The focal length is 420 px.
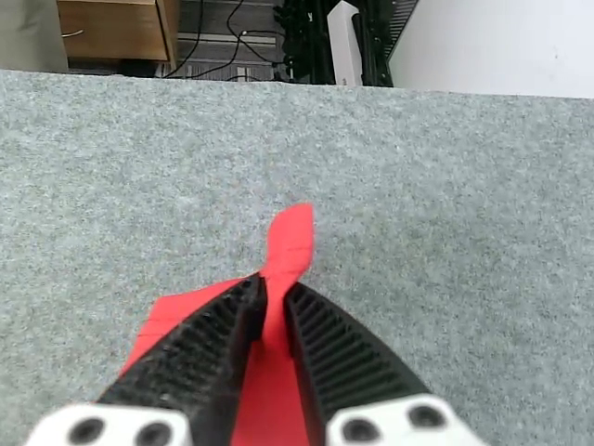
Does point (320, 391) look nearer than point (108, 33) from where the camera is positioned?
Yes

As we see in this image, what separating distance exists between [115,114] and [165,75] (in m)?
0.84

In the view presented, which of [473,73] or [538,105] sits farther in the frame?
[473,73]

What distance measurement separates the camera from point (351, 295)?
29.4 centimetres

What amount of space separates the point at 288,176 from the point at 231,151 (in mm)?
47

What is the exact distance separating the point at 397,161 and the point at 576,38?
338mm

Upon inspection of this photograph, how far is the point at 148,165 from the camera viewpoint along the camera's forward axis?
0.31 m

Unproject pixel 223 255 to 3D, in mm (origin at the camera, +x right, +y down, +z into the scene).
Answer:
(-48, 26, 295)

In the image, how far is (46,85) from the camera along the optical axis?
328mm

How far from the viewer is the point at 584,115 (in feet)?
1.20

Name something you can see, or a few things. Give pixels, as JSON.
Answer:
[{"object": "red shirt", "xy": [292, 233]}]

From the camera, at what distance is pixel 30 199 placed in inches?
11.66

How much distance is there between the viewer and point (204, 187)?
31.1 cm

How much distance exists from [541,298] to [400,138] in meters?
0.16

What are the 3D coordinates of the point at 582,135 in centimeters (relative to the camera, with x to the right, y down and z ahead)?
(24.7, -7.0, 35.8)

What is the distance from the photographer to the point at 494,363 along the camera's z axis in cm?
28.9

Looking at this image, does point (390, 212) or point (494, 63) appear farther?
point (494, 63)

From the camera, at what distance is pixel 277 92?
0.34 metres
